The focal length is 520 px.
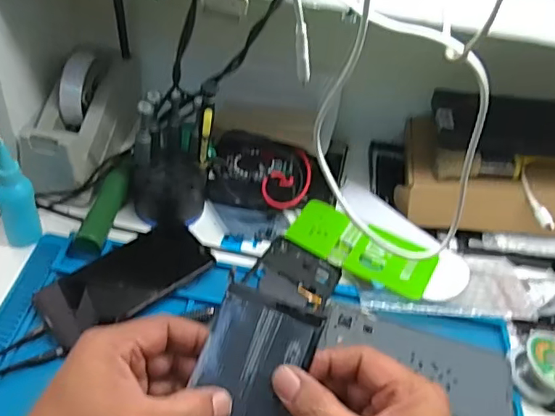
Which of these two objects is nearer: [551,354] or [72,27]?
[551,354]

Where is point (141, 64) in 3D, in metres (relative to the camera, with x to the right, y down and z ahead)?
(-0.175, -0.185, 0.663)

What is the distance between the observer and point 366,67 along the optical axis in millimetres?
686

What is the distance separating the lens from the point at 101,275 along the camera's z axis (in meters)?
0.728

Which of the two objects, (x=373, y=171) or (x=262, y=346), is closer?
(x=262, y=346)

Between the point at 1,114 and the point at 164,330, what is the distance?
12.97 inches

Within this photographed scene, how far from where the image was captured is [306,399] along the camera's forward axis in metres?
0.313

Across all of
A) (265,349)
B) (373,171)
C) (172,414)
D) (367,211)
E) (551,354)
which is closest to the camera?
(172,414)

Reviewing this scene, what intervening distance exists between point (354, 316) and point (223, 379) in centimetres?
20.9

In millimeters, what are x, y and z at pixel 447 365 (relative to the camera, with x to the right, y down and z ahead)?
(153, 143, 485)

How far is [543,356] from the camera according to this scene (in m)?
0.485

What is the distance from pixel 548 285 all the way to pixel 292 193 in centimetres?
28.1

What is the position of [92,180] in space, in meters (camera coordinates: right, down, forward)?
(-0.204, -0.030, 0.566)

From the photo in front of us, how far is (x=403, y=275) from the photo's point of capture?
1.805 ft

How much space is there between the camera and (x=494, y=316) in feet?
1.747

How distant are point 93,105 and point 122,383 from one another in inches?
14.93

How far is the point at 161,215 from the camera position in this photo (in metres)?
0.565

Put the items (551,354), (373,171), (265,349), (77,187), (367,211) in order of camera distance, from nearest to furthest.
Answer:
(265,349) < (551,354) < (77,187) < (367,211) < (373,171)

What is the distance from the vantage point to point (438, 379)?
0.475 metres

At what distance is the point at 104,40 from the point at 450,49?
0.540m

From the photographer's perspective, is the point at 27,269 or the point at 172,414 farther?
the point at 27,269

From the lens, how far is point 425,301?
528mm

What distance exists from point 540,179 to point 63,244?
536 millimetres
